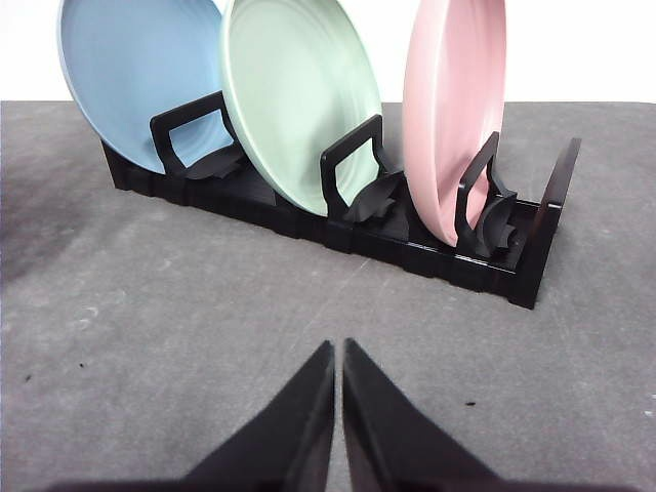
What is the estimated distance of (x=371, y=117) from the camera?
0.411 m

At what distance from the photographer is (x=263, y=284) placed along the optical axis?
1.108 feet

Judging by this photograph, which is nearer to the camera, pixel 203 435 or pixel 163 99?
pixel 203 435

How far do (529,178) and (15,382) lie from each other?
45.8 cm

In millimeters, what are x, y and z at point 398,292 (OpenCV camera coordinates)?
(43, 34, 328)

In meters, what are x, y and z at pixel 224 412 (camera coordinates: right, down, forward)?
(-0.059, 0.089, 0.246)

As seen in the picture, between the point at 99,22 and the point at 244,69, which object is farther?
the point at 99,22

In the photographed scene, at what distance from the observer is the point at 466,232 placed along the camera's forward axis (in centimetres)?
32.3

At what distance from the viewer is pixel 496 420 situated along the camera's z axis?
241mm

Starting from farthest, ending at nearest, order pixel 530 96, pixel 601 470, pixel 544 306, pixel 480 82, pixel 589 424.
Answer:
pixel 530 96 → pixel 480 82 → pixel 544 306 → pixel 589 424 → pixel 601 470

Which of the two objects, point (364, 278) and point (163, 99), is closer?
point (364, 278)

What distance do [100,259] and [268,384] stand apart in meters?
0.192

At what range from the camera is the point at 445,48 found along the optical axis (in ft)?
1.095

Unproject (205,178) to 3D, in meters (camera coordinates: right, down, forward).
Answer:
(-0.128, -0.064, 0.453)

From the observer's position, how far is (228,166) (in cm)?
47.7

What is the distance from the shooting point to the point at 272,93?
363 mm

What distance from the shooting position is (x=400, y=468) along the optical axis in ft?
0.227

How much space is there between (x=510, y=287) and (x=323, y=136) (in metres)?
0.207

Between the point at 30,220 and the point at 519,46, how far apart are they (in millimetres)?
628

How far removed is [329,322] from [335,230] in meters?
0.088

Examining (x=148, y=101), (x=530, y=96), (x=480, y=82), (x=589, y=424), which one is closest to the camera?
(x=589, y=424)

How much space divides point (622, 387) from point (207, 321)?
0.250m

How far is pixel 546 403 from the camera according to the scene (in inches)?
9.84
